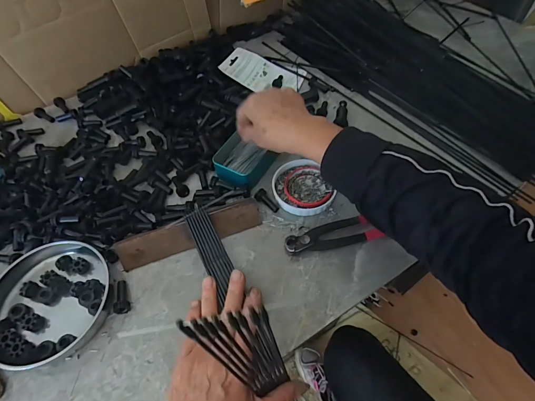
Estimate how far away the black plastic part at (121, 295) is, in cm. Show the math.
Endpoints: (120, 280), (122, 314)
Real span ≈ 4.0 cm
Span in pixels = √((122 − 120)² + (314 − 280)²) = 34 px
Focal length ≈ 320 px
Depth = focal length × real span / span in pixels = 320 × 4.0 / 34 = 37.6 cm
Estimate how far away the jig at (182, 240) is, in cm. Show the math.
Endpoints: (119, 257), (258, 209)
Real span ≈ 19.0 cm
Span in pixels = √((258 − 119)² + (257 − 209)²) = 147 px
Depth = focal length × real span / span in pixels = 320 × 19.0 / 147 = 41.4 cm
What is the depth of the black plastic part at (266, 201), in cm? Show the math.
Endpoints: (255, 192), (279, 209)
Real span ≈ 4.0 cm
Span in pixels = √((279 − 255)² + (209 − 192)²) = 29 px
Depth = focal length × real span / span in pixels = 320 × 4.0 / 29 = 44.1 cm
